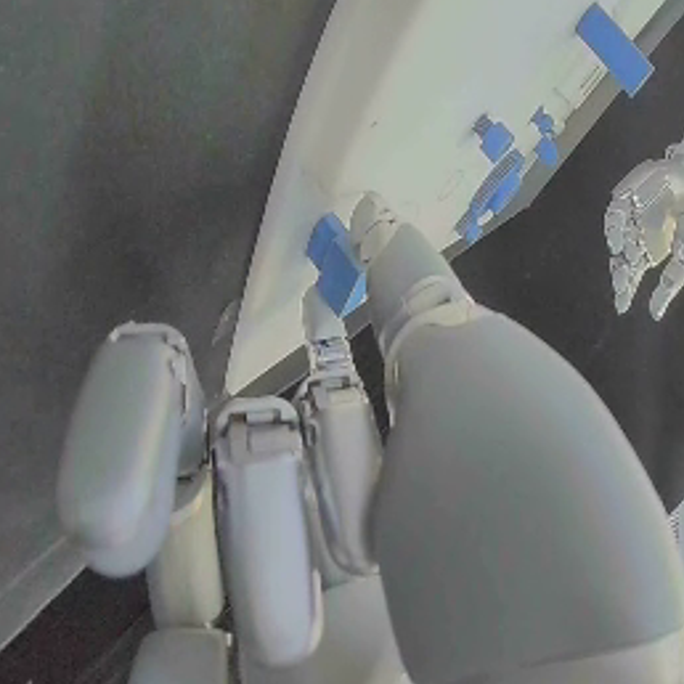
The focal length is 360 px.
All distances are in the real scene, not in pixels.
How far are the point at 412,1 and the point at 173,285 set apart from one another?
8.3cm

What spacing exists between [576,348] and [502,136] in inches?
44.18

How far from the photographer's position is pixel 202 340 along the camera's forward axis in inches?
5.22

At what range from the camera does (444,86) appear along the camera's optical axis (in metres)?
0.091

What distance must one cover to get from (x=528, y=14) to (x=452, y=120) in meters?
0.040

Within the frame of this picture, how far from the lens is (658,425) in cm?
89.9

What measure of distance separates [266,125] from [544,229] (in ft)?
3.704

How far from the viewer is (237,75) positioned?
66 millimetres

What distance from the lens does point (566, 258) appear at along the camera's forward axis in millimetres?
964

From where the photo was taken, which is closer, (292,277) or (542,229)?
(292,277)

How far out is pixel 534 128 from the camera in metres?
0.262

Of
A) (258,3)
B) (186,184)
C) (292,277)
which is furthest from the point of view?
(292,277)

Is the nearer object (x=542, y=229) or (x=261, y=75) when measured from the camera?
(x=261, y=75)

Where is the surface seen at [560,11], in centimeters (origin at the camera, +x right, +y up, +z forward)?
(7.5, 10.2, 9.5)

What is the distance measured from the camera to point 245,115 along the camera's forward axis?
0.075 m

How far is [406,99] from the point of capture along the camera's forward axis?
8.5 centimetres

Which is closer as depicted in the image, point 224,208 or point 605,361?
point 224,208

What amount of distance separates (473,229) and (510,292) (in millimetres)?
874

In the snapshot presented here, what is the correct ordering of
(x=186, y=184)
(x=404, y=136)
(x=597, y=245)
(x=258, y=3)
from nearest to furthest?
(x=258, y=3)
(x=186, y=184)
(x=404, y=136)
(x=597, y=245)

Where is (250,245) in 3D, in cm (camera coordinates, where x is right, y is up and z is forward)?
(-3.0, 2.5, 11.5)

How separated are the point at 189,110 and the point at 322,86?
0.102ft

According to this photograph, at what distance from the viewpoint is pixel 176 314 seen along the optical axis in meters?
0.108

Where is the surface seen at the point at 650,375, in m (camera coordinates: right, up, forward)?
(1.021, -0.082, 0.893)
